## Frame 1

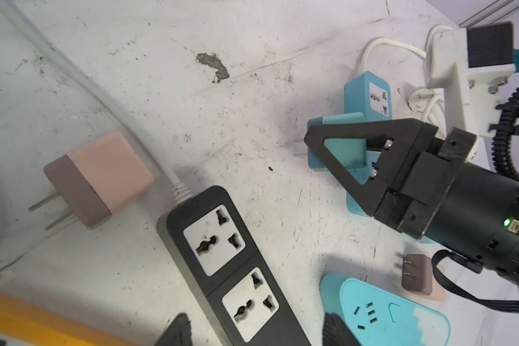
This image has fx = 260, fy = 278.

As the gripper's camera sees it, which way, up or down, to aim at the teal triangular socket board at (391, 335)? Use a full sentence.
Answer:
Seen from the hand camera, aiming at the teal triangular socket board at (391, 335) calls for a shift down.
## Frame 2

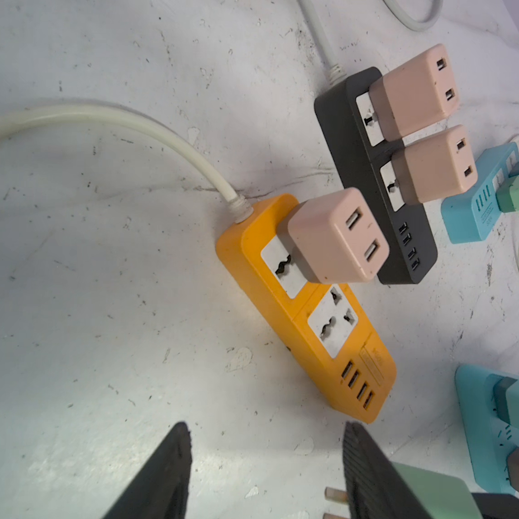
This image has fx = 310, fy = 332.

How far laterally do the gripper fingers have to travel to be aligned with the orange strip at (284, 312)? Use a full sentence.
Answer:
The side-to-side move that centers the gripper on the orange strip at (284, 312) is 0.9 cm to the right.
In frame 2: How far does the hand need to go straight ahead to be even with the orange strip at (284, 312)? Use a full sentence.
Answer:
Along where the gripper points, the separation between its tips and the orange strip at (284, 312) is 8.5 cm.
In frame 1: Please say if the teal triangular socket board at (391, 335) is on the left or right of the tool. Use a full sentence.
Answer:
The lateral correction needed for the teal triangular socket board at (391, 335) is to the right.
